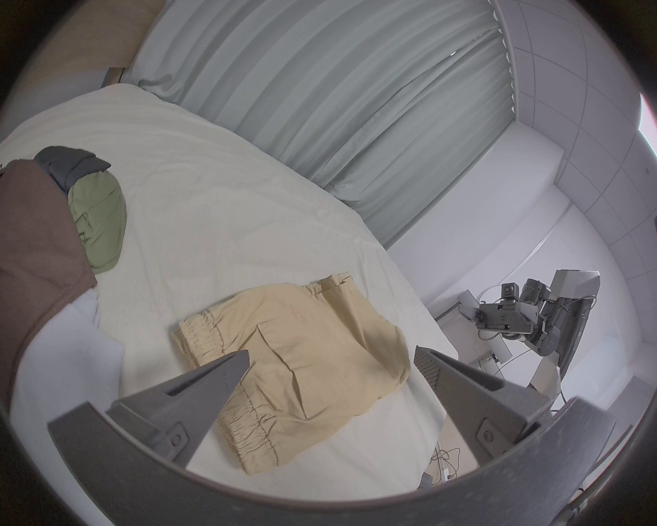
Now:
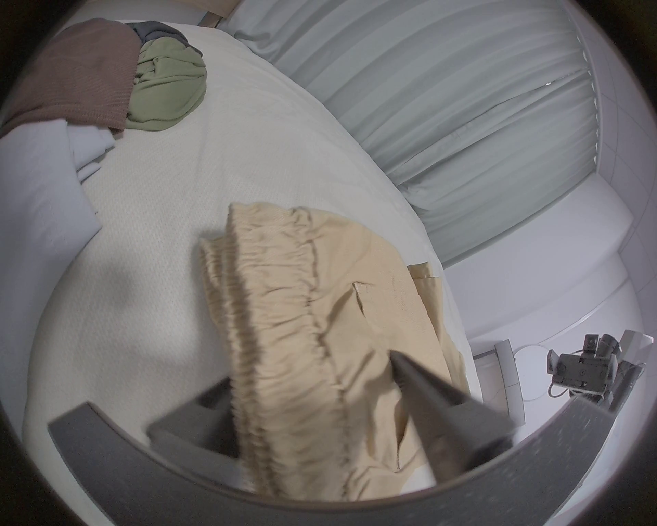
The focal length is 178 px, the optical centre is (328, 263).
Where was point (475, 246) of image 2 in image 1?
[412, 218]
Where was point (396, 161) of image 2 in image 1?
[316, 165]
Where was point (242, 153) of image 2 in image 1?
[169, 257]
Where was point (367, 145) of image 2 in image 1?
[286, 158]
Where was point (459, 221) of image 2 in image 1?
[390, 201]
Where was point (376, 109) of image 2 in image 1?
[286, 124]
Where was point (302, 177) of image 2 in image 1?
[216, 251]
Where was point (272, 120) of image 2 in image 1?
[182, 202]
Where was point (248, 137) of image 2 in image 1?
[169, 237]
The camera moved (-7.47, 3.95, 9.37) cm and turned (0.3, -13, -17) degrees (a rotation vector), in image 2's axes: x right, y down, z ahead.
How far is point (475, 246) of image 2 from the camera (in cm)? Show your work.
Same point in image 1: (412, 218)
Lens distortion: too large to triangulate
Estimated depth: about 157.8 cm
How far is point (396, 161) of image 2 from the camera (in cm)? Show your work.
Same point in image 1: (316, 165)
Lens distortion: too large to triangulate
Estimated depth: about 106.9 cm
